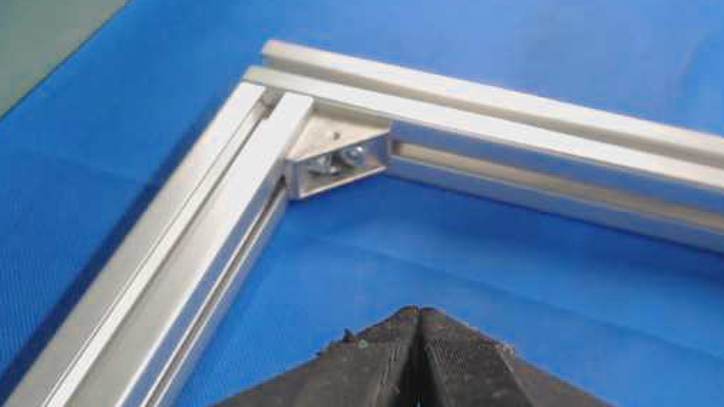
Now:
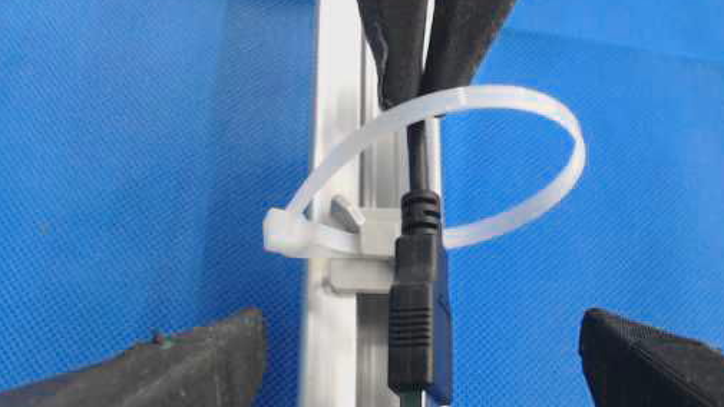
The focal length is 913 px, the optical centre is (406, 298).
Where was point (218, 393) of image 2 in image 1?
on the gripper
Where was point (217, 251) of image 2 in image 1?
out of view
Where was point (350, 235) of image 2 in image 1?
out of view
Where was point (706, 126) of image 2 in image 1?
out of view
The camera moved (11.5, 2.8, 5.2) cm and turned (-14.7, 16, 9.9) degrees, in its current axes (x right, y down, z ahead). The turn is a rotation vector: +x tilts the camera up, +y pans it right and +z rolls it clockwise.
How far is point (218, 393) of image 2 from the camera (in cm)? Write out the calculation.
Match in image 1: it moves with the camera, so can't triangulate
Depth ≈ 13.1 cm
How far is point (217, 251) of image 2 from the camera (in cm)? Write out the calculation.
Match in image 1: out of view, so can't triangulate
Depth ≈ 21.7 cm
